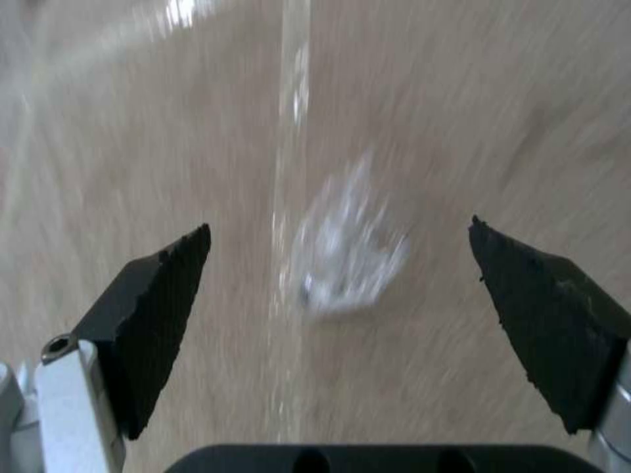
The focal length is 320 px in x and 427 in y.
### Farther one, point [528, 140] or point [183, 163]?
point [183, 163]

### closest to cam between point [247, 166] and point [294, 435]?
point [294, 435]

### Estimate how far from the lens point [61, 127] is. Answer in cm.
58.8 cm

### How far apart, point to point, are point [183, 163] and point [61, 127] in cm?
32.1 cm

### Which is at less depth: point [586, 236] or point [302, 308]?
point [586, 236]

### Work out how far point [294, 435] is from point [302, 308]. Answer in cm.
9.6 cm

